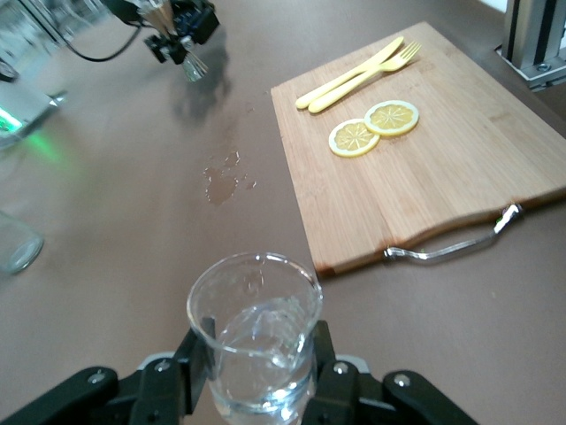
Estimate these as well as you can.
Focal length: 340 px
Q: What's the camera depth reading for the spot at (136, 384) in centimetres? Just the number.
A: 11.0
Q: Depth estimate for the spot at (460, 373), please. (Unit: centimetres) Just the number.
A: 23.1
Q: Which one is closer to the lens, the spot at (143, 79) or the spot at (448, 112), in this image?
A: spot at (448, 112)
